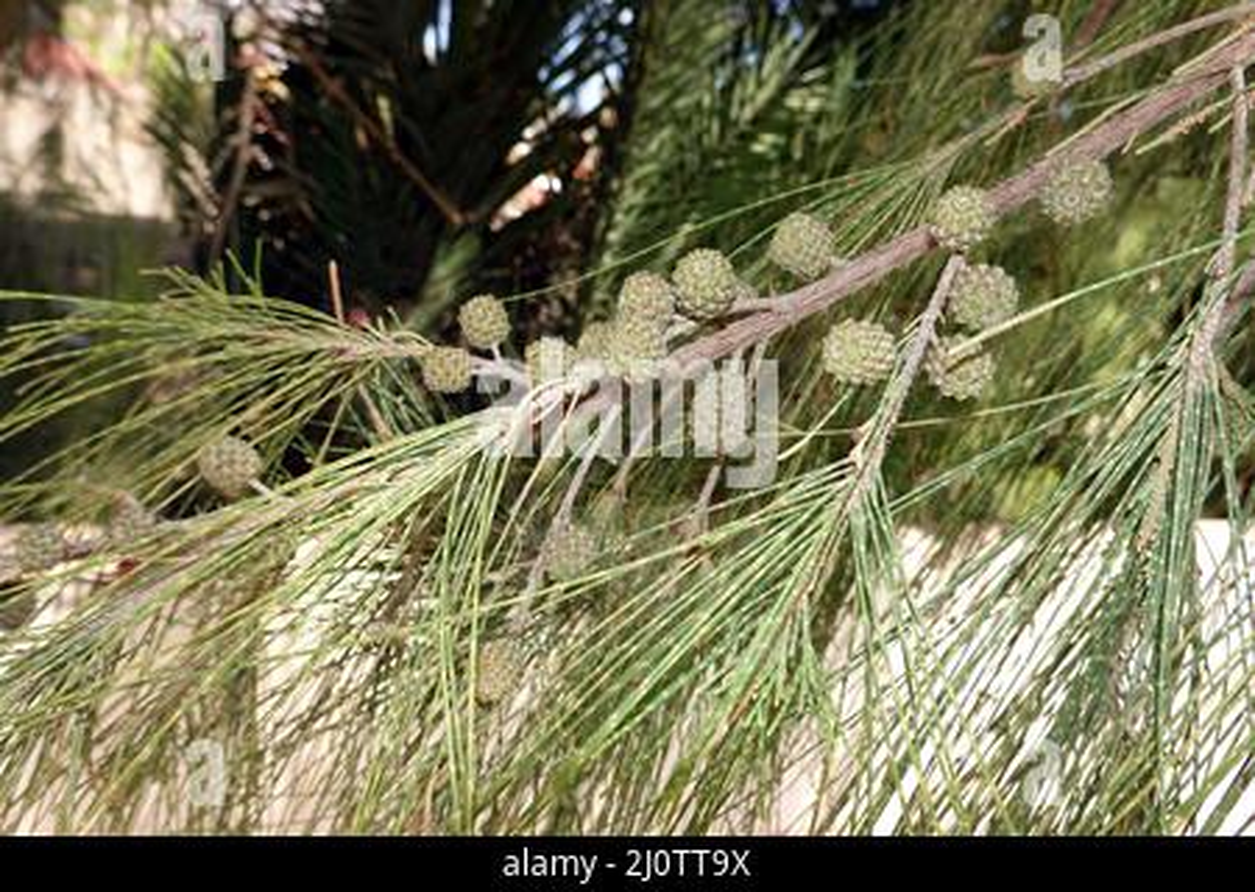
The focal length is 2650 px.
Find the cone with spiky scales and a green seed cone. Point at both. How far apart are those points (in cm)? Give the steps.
Cone with spiky scales: pixel (860, 352), depth ≈ 48.9 cm
Green seed cone: pixel (1077, 193), depth ≈ 52.5 cm
Offset in the image plane ≈ 5.7 cm
Depth offset = 52.5 - 48.9 = 3.6 cm
Straight-line distance = sqrt(offset in the image plane^2 + depth offset^2) = sqrt(5.7^2 + 3.6^2) = 6.7 cm
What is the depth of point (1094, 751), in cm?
50.7
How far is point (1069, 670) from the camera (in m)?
0.517
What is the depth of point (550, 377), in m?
0.508
